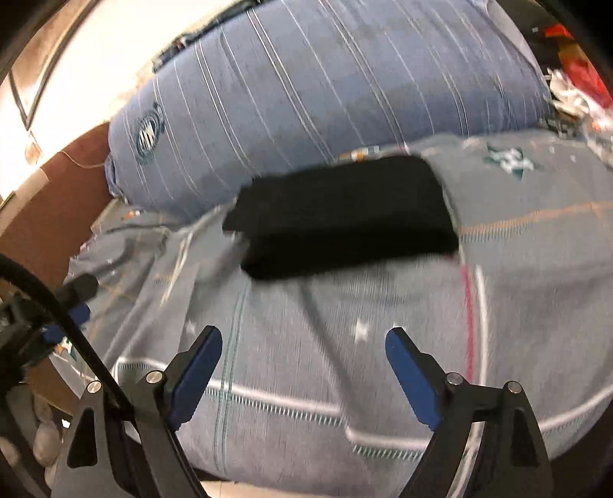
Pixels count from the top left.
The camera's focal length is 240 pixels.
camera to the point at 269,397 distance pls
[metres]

I'd say 0.183 m.

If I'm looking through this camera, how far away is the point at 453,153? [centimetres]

Estimated at 27.5 cm.

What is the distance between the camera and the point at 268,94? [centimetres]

I'd say 39.1 cm.

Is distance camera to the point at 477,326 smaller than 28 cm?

yes

